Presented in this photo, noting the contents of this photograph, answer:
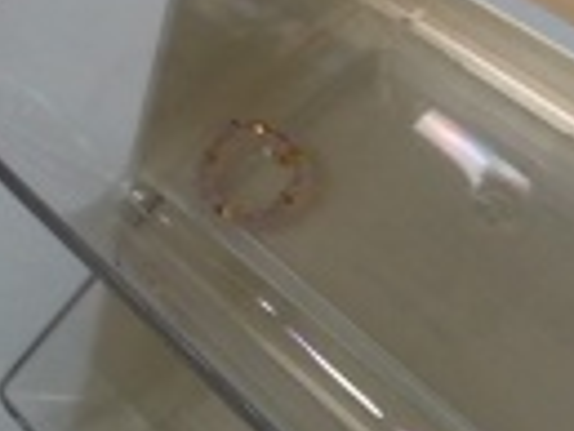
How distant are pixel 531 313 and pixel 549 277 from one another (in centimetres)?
1.0

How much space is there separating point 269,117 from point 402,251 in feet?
0.142

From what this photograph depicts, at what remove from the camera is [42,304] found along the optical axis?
0.345 metres

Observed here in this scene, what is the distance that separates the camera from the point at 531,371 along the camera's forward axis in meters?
0.210

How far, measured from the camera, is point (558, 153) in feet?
0.789

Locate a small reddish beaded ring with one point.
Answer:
(260,166)

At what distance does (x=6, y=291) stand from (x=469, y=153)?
184 millimetres

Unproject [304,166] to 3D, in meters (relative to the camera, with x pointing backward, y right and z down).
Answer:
(-0.228, 0.003, -0.011)

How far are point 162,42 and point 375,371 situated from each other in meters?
0.080

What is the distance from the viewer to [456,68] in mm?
252

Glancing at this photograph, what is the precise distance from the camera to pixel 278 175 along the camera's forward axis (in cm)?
22.6

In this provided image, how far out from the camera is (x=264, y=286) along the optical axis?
0.216 m

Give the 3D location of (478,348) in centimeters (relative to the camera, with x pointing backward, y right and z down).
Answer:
(-21.2, 3.7, 2.7)

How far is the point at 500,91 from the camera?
249 mm

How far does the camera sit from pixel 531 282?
22.0 centimetres
